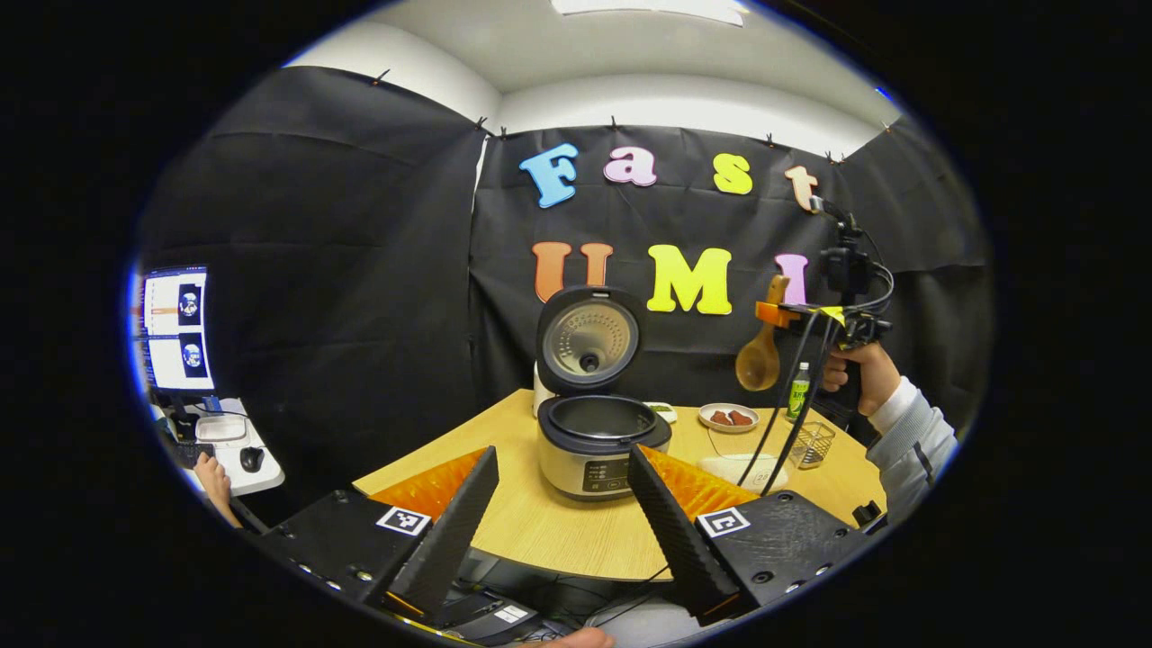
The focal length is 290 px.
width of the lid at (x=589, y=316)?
The lid at (x=589, y=316): about 19.9 cm.
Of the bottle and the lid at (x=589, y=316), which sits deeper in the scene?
That's the bottle.
